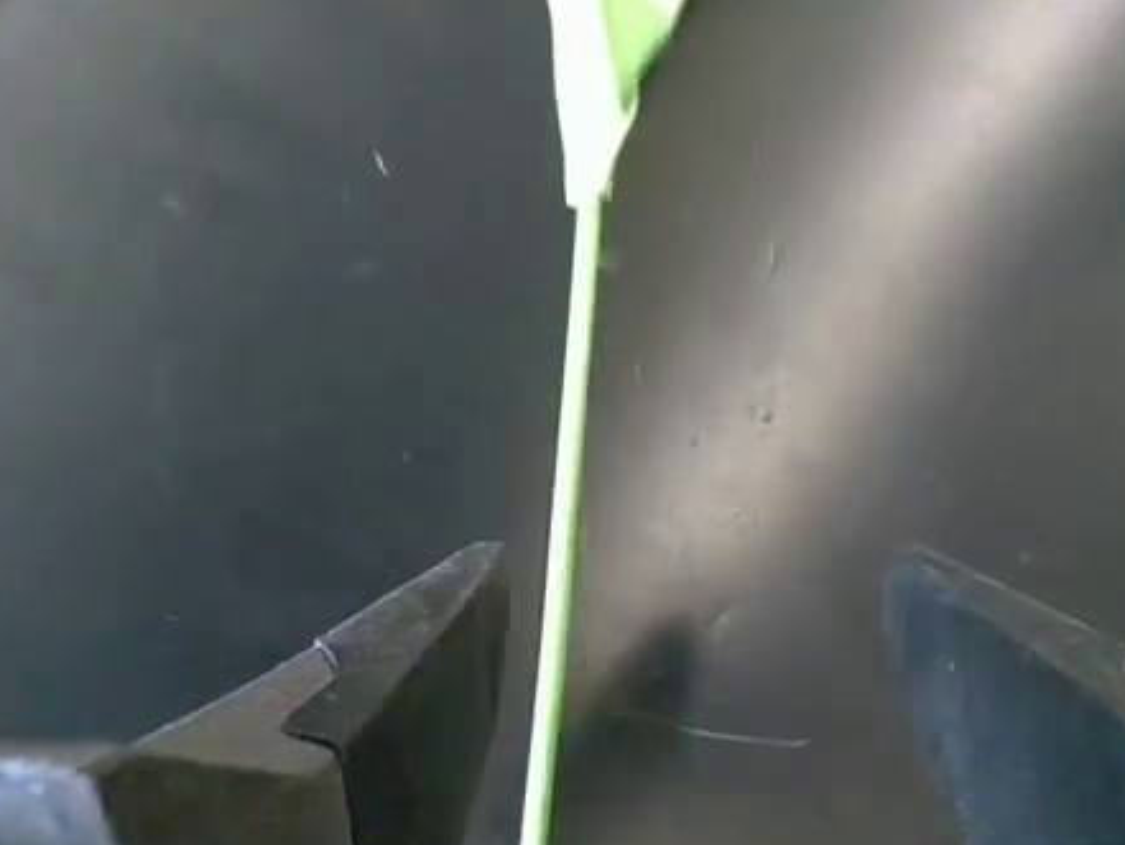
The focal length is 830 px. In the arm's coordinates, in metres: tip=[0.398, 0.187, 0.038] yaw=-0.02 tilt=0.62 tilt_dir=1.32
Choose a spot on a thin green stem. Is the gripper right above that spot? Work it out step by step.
Thin green stem: pixel (559, 565)
Spot straight below the gripper: (652, 606)
Gap right in the image ≈ -0.017 m
Gap up in the image ≈ 0.007 m
Image right, in the arm's axes = (cos(yaw), sin(yaw)) = (cos(-0.02), sin(-0.02)) = (1.000, -0.020)
Image up, in the arm's axes = (-sin(yaw), cos(yaw)) = (0.020, 1.000)
Move = gap right × image right + gap up × image up = -0.017 × (1.000, -0.020) + 0.007 × (0.020, 1.000) = (-0.017, 0.007) m
Target = tip + move = (0.398, 0.187) + (-0.017, 0.007) = (0.381, 0.194) m
Length of the move = √((-0.017)² + 0.007²) = 0.018 m
Lined up (within 0.02 m)? 0.018 < 0.02, so yes
